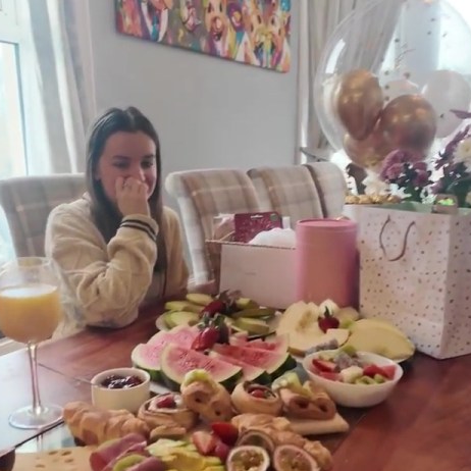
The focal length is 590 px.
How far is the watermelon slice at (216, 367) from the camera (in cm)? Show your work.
Opposite edges: (159, 360), (234, 382)
True size: about 11.0 cm
Size in the image = sqrt((234 - 159)^2 + (382 - 360)^2) = 78 px
Distance = focal length * true size / size in the image = 590 * 11.0 / 78 = 83.2 cm
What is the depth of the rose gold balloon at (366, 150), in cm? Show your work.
Opposite edges: (344, 150), (389, 150)
True size: about 12.4 cm
Size in the image = 389 - 344 = 45 px
Distance = focal length * true size / size in the image = 590 * 12.4 / 45 = 162.6 cm
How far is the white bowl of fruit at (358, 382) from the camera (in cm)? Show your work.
Opposite edges: (301, 362), (402, 372)
True size: about 13.5 cm
Size in the image = sqrt((402 - 301)^2 + (372 - 362)^2) = 101 px
Distance = focal length * true size / size in the image = 590 * 13.5 / 101 = 78.9 cm
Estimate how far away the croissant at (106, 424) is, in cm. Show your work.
Opposite edges: (63, 414), (149, 430)
True size: about 9.8 cm
Size in the image = sqrt((149 - 63)^2 + (430 - 414)^2) = 87 px
Distance = focal length * true size / size in the image = 590 * 9.8 / 87 = 66.5 cm
